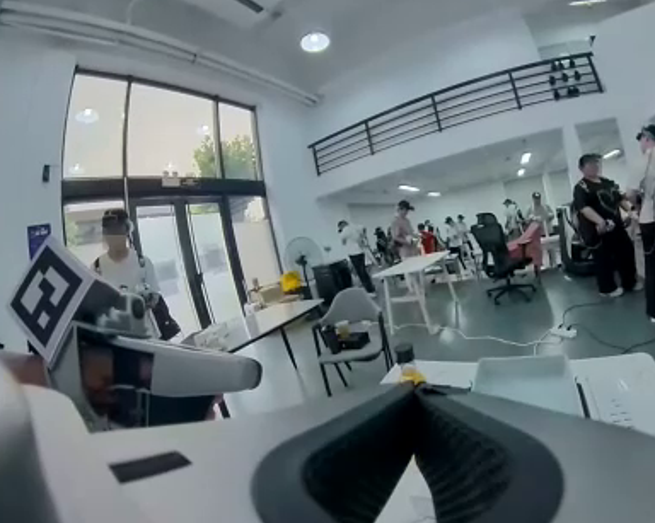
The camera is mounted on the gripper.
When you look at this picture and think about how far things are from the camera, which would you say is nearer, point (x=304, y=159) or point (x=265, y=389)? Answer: Point (x=265, y=389)
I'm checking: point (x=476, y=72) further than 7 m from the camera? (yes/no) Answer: No
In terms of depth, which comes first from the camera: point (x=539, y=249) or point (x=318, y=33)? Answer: Point (x=539, y=249)
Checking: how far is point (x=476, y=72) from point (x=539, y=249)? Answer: 3.38 m
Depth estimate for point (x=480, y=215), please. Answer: 2.61 m
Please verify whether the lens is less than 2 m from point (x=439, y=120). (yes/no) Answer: No
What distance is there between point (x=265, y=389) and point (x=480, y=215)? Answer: 3.02 m
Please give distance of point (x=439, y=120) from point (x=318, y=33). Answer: 2.83 m
